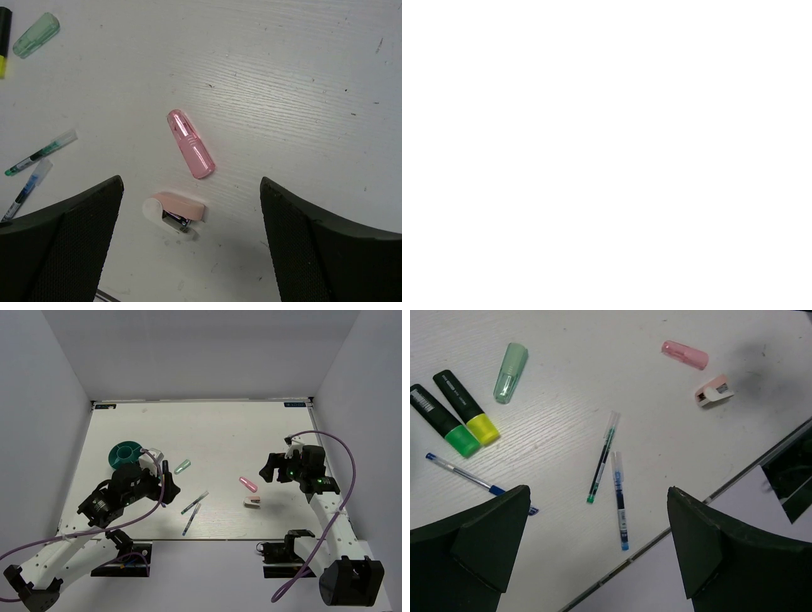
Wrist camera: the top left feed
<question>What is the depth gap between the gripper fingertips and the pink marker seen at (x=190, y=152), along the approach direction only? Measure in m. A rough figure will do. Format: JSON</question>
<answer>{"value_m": 0.10}</answer>
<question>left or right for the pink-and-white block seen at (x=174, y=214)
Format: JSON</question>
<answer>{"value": "left"}</answer>
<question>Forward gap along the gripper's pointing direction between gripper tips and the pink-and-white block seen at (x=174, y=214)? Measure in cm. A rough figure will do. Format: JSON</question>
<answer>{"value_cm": 4}</answer>
